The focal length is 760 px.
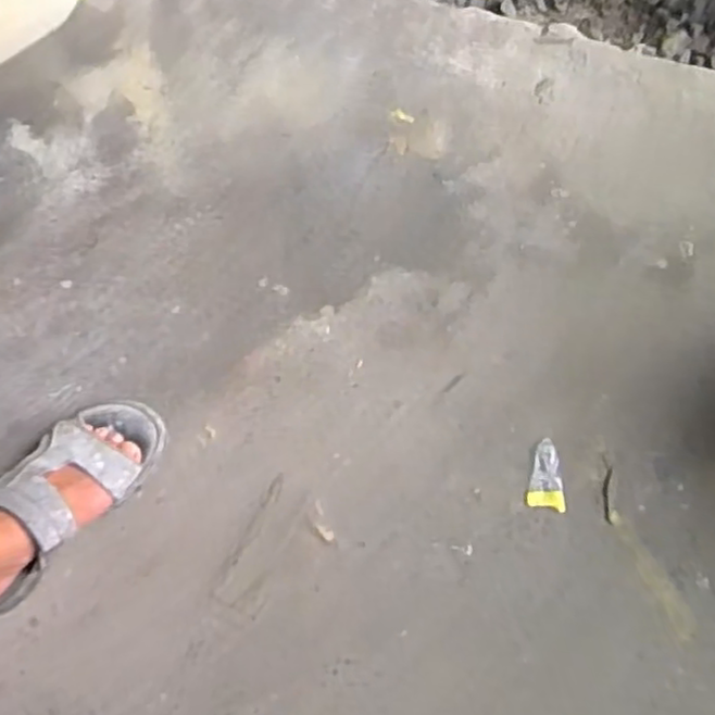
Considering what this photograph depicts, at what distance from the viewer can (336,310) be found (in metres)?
0.840

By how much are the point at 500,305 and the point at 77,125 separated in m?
0.533

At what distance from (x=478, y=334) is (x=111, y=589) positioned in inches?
18.56

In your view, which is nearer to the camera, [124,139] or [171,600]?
[171,600]

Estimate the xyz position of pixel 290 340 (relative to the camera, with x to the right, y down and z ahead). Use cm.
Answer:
(-7.3, -1.8, 83.4)

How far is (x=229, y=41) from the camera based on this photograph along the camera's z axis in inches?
35.96

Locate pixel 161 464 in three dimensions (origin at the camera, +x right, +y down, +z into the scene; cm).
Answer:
(-20.8, 11.4, 80.7)

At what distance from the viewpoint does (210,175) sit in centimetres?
87.4

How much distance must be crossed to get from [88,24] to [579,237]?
2.082ft

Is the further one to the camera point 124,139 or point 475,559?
point 124,139

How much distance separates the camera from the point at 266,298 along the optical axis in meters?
0.843

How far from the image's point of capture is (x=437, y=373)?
2.695ft

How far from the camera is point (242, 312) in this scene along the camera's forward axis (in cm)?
83.9

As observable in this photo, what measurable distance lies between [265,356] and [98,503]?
227 millimetres

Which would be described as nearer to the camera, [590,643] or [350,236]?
[590,643]

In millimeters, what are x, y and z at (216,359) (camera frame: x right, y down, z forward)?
(-154, 2, 830)

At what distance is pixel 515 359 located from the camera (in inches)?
32.74

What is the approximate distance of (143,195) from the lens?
0.868 metres

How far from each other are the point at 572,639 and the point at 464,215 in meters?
0.464

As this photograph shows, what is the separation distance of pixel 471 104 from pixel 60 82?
0.489 metres

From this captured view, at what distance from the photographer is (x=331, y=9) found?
919 millimetres
